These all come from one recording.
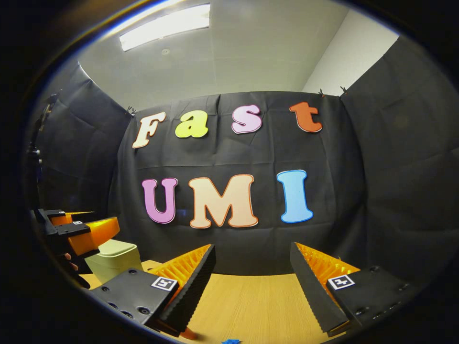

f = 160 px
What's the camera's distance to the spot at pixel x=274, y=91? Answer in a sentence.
Along the camera's viewing axis, the spot at pixel x=274, y=91 is 99.2 centimetres out.
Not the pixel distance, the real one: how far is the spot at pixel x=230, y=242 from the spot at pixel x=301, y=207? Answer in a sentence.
The distance of the spot at pixel x=230, y=242 from the spot at pixel x=301, y=207 is about 42.3 centimetres.
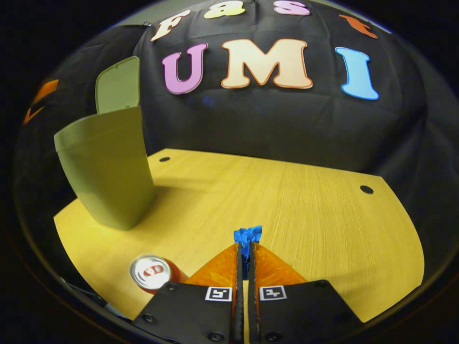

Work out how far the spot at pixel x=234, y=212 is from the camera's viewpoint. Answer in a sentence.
Seen from the camera, the spot at pixel x=234, y=212 lies at a depth of 36.7 centimetres.
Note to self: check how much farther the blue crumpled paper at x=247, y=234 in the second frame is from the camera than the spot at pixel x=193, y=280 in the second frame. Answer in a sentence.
The front-to-back separation from the spot at pixel x=193, y=280 in the second frame back to the blue crumpled paper at x=247, y=234 in the second frame is 6.6 centimetres.
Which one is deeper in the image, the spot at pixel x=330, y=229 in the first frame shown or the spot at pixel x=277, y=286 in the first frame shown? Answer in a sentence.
Checking the spot at pixel x=277, y=286 in the first frame shown against the spot at pixel x=330, y=229 in the first frame shown, the farther from the camera turns out to be the spot at pixel x=330, y=229 in the first frame shown.
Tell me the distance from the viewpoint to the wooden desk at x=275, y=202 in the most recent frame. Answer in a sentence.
Relative to the camera, the wooden desk at x=275, y=202 in the most recent frame sits at a depth of 39.3 centimetres.
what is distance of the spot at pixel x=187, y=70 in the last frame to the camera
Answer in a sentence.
Seen from the camera, the spot at pixel x=187, y=70 in the last frame lies at a depth of 58.5 centimetres.
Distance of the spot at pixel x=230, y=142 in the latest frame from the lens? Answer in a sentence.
The distance from the camera to the spot at pixel x=230, y=142 in the latest frame is 69.5 centimetres.
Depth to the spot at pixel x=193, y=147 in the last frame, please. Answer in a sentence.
Relative to the camera, the spot at pixel x=193, y=147 in the last frame sits at a depth of 78.9 centimetres.
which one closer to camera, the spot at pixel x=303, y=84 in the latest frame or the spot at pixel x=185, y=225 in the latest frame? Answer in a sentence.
Comparing how far the spot at pixel x=303, y=84 in the latest frame and the spot at pixel x=185, y=225 in the latest frame are from the camera, the nearer is the spot at pixel x=185, y=225 in the latest frame.
